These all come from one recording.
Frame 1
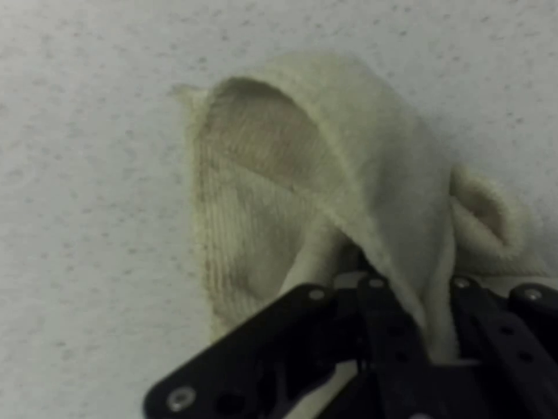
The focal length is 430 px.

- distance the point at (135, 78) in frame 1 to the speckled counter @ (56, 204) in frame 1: 2 inches
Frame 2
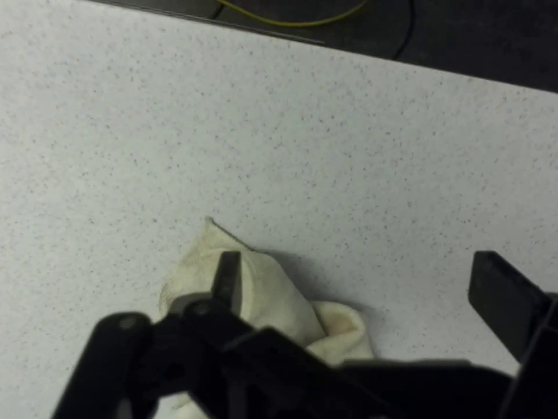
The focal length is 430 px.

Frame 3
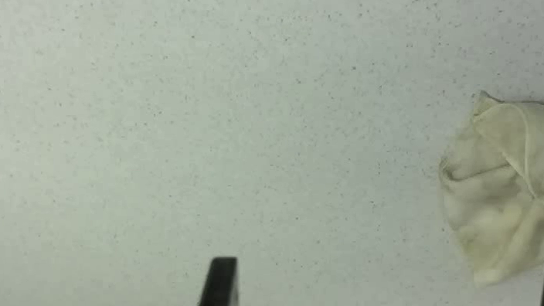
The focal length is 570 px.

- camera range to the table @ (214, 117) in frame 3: 21 inches
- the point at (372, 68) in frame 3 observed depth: 19 inches
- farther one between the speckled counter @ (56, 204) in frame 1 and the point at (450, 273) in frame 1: the speckled counter @ (56, 204) in frame 1
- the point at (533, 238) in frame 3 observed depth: 19 inches
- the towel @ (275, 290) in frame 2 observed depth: 12 inches
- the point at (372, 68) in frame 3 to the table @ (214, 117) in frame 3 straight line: 6 inches
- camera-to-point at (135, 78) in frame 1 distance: 6 inches
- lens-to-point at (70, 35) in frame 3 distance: 21 inches
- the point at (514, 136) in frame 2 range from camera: 12 inches
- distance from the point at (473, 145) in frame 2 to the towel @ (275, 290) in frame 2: 7 inches
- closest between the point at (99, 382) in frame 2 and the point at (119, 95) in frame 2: the point at (99, 382) in frame 2
